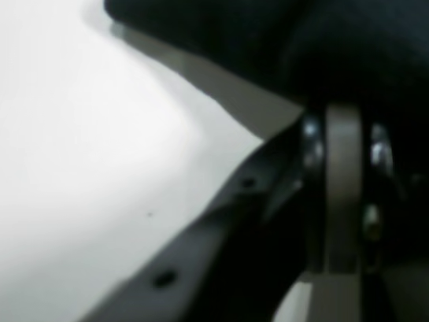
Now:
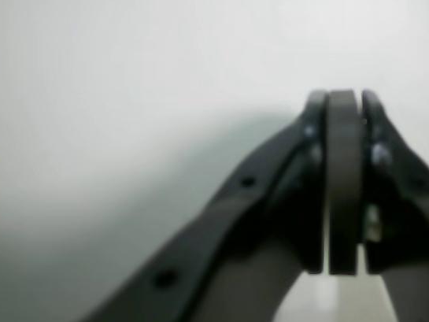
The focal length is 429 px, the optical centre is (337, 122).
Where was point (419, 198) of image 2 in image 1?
on the gripper
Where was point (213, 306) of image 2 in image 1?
on the gripper
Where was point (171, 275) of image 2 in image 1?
on the gripper
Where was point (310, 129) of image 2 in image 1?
on the gripper
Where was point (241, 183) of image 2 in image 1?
on the gripper
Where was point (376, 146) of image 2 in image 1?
on the gripper
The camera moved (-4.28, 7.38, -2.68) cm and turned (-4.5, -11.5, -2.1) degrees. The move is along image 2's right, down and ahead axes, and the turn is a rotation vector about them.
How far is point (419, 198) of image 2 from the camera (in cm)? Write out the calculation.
Match in image 1: it moves with the camera, so can't triangulate
Depth by eye: about 8.0 cm
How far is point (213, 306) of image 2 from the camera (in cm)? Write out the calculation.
Match in image 1: it moves with the camera, so can't triangulate
Depth by eye: about 6.4 cm
